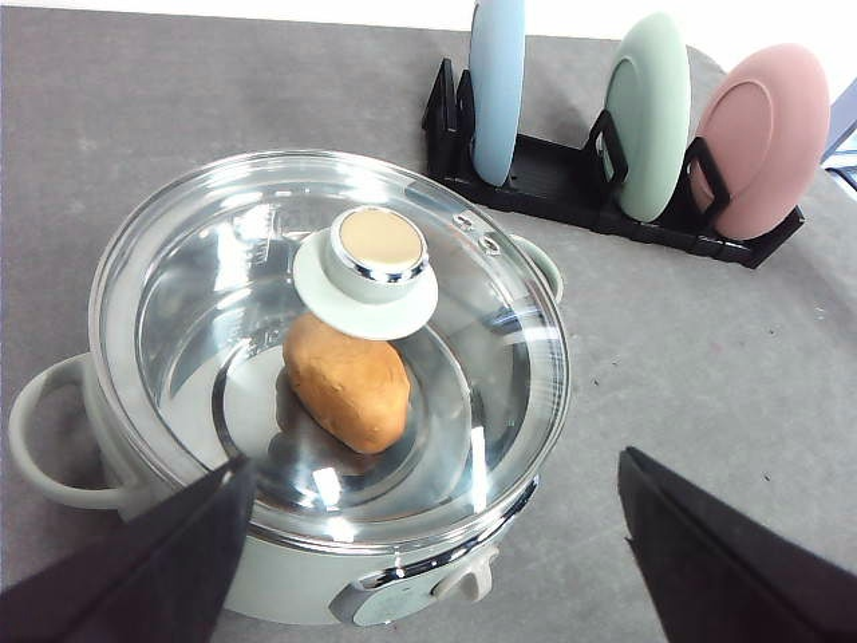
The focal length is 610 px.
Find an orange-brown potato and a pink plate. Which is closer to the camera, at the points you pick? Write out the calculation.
Orange-brown potato: at (347, 383), depth ≈ 33.6 cm
Pink plate: at (765, 133), depth ≈ 59.6 cm
Depths: 33.6 < 59.6
Closer to the camera: orange-brown potato
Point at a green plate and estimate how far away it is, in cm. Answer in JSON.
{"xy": [650, 114], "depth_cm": 56.5}
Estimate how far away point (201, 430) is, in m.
0.357
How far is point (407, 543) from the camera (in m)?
0.258
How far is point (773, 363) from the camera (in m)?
0.624
